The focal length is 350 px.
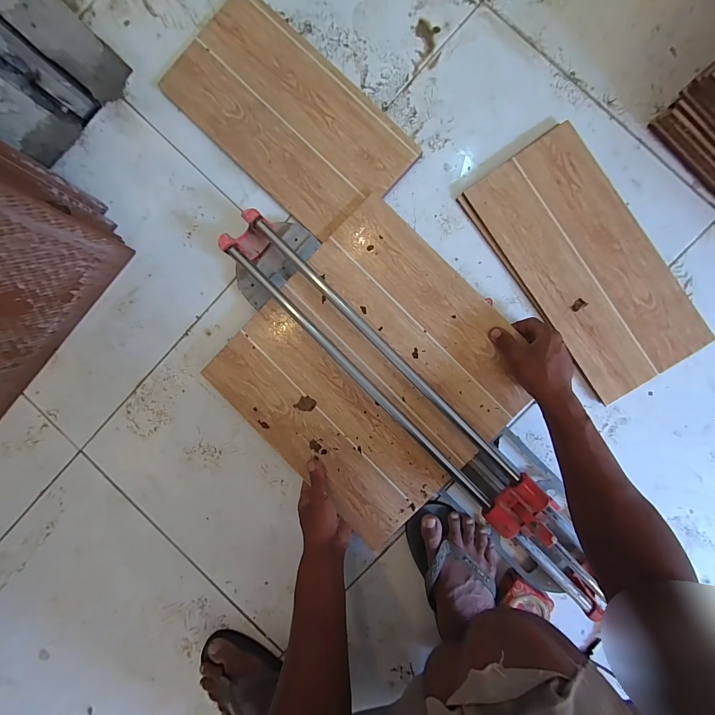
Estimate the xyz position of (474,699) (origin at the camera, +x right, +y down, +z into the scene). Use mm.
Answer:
(65, 189, 182)

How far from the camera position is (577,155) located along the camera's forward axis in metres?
0.519

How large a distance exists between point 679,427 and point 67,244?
97.2 cm

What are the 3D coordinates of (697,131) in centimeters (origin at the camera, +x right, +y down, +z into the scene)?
(47.7, -31.6, 47.4)

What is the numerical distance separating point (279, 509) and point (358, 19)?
32.16 inches

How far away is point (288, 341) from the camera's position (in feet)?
1.803

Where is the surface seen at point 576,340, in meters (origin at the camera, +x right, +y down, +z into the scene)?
(0.335, -0.025, 0.514)

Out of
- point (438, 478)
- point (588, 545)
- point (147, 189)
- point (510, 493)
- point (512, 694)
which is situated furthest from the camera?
point (147, 189)

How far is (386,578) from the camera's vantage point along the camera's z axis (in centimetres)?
56.1

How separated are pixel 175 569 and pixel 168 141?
73.8 cm

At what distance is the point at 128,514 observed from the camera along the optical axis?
61.8cm

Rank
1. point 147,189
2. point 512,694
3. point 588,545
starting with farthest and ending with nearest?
point 147,189 → point 588,545 → point 512,694

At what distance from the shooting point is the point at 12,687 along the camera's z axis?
63.6cm

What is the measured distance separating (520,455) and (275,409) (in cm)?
39.9

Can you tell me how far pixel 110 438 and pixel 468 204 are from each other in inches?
28.26

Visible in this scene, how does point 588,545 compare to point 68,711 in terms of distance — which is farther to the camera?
point 68,711

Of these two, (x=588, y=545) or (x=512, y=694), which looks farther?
(x=588, y=545)

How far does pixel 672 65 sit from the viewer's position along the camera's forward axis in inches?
20.52

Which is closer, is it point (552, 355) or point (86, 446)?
point (552, 355)

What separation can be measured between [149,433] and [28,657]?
46.8 cm

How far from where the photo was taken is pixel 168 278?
0.611 m

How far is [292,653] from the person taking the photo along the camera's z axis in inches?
16.01

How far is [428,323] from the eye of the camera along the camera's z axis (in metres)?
0.529
